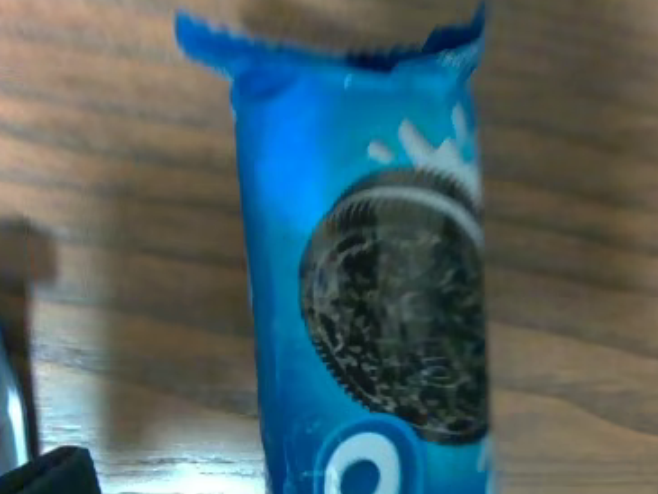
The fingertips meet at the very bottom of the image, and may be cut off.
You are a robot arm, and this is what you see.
how far should the hand go to the side and up or down to be in front of the blue snack bar located at <356, 119>
Use cm. Round it. Don't use digits.
left by zero centimetres, up by five centimetres
How far away does the blue snack bar located at <356, 119> sit from the point where this was shot (cm)? Round it. Don't use digits.
nine centimetres
